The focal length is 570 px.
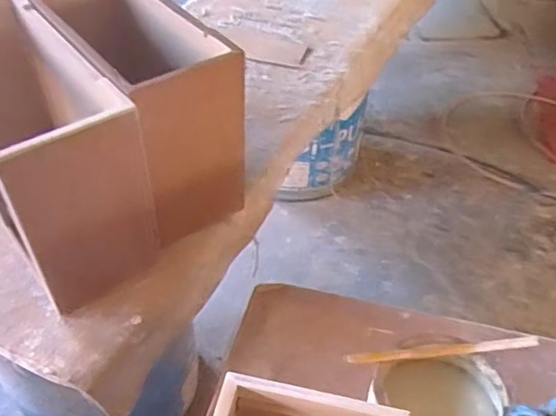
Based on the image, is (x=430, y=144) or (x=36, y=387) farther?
(x=430, y=144)

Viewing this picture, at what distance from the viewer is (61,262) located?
0.57 meters

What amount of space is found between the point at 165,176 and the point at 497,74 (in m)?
1.56

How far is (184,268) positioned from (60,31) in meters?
0.28

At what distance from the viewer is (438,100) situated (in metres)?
1.79

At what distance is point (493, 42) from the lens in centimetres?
195.4

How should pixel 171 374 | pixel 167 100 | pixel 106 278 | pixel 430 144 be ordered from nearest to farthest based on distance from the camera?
pixel 167 100, pixel 106 278, pixel 171 374, pixel 430 144

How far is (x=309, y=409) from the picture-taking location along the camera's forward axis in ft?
1.24

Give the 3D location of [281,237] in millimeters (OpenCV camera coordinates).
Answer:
(5, 73, 1351)

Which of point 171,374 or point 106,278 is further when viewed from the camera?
point 171,374

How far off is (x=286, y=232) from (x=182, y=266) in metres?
0.72

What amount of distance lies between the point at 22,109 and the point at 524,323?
99.1 cm

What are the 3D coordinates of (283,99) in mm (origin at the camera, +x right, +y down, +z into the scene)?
(6, -156, 876)

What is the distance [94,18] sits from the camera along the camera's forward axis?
704 mm

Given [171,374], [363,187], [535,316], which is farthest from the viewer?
[363,187]

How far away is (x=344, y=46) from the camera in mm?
1008

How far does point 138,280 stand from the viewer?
62.3 cm

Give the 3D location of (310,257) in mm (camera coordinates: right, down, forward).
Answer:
(73, 118, 1311)

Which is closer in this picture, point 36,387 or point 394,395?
point 394,395

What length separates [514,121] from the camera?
5.663 ft

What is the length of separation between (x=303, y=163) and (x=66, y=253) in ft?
2.95

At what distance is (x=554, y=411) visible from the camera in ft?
1.31

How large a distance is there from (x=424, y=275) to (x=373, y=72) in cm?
48.3
